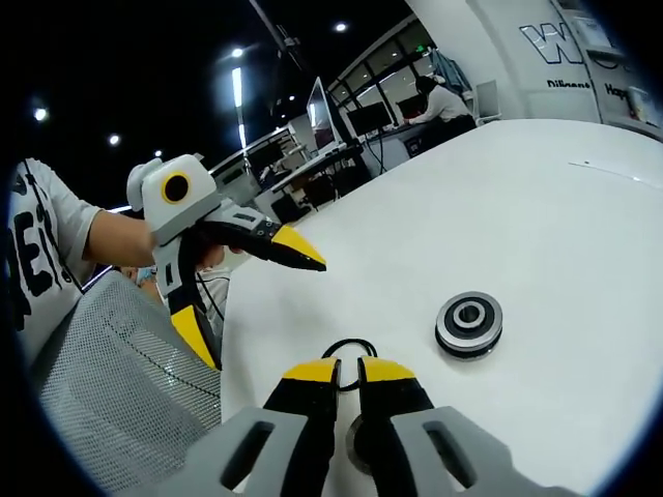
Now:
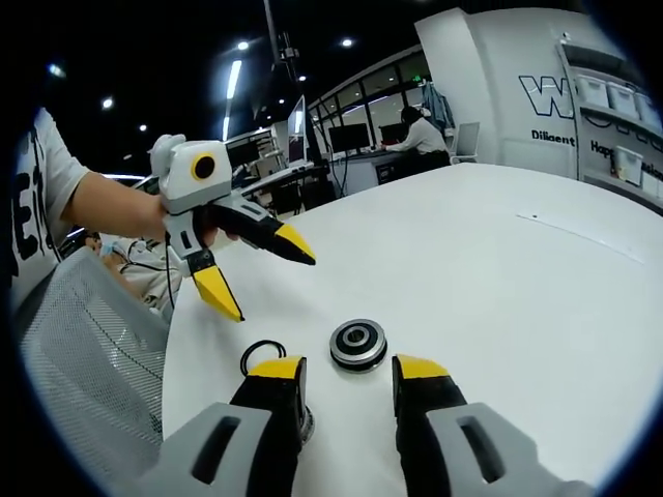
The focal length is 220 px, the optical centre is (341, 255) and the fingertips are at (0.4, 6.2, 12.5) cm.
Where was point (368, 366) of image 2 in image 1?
[482, 352]
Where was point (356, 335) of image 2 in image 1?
[469, 314]
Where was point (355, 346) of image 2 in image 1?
[470, 327]
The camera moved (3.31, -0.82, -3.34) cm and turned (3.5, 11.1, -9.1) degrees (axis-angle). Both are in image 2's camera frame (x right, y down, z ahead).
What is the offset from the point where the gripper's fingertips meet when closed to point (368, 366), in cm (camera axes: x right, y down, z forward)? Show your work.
In image 1: (482, 352)
Lens distortion: too large to triangulate
Estimated depth ≈ 14.3 cm
Right of the camera ≈ 1.9 cm
Down from the camera ≈ 8.0 cm
Offset = (right, down, depth) − fingertips = (1.9, 8.0, 14.3) − (0.4, 6.2, 12.5) = (1.5, 1.8, 1.8) cm
Between the fingers? no
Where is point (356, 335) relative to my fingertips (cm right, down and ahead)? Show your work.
In image 1: (469, 314)
Lens distortion: too large to triangulate
Estimated depth ≈ 15.8 cm
Right of the camera ≈ 1.2 cm
Down from the camera ≈ 6.1 cm
Offset = (right, down, depth) − fingertips = (1.2, 6.1, 15.8) − (0.4, 6.2, 12.5) = (0.8, -0.1, 3.3) cm
Between the fingers? no
